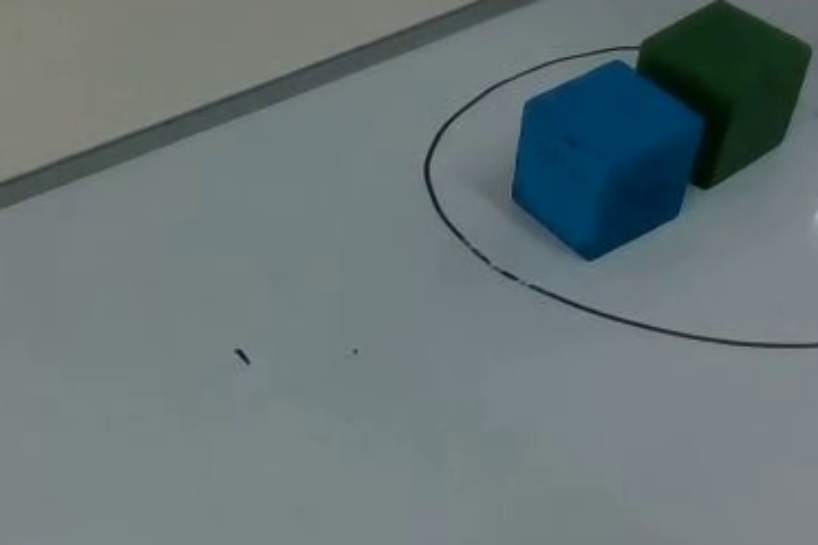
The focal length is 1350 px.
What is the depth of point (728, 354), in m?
0.52
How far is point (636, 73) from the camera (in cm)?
54.5
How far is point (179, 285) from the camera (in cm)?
55.5
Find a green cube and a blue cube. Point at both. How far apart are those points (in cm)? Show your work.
Green cube: pixel (722, 60), depth ≈ 54.9 cm
Blue cube: pixel (609, 144), depth ≈ 51.8 cm
Gap across the image ≈ 6.6 cm
Depth gap = 54.9 − 51.8 = 3.1 cm
Total distance = √(gap across the image² + depth gap²) = √(6.6² + 3.1²) = 7.3 cm
